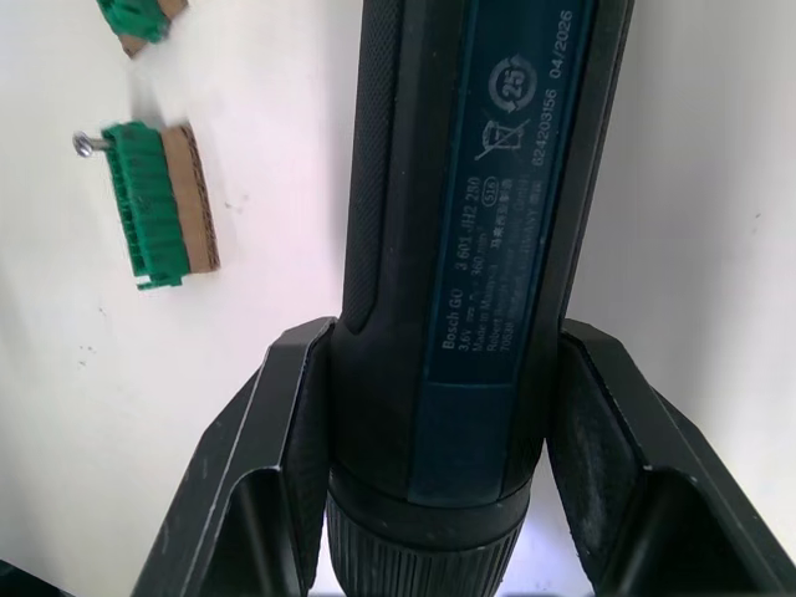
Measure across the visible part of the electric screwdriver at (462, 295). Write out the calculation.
Physical size ~ 3.3 cm
Endpoints: (345, 284), (564, 305)
Size in the image = sqrt((564 - 345)**2 + (305 - 284)**2) = 220 px
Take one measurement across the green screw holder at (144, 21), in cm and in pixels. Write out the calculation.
Physical size ~ 1.6 cm
Endpoints: (107, 21), (168, 21)
Size in the image = 168 - 107 = 61 px
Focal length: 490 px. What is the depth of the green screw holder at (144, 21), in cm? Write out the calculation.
Depth = focal length * physical size / size in the image = 490 * 1.6 / 61 = 12.9 cm
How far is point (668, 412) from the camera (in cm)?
6.4
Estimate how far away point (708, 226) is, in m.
0.096
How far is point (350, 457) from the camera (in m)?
0.081
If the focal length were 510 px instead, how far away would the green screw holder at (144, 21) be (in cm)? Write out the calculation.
Depth = focal length * physical size / size in the image = 510 * 1.6 / 61 = 13.4 cm
